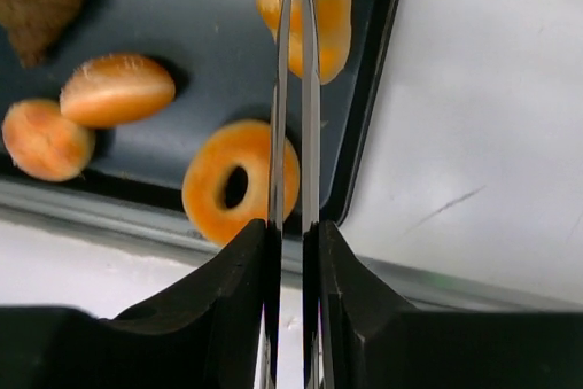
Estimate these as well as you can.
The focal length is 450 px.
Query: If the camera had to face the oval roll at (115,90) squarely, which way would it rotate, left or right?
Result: Left.
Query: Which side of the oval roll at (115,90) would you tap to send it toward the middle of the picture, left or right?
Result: Left.
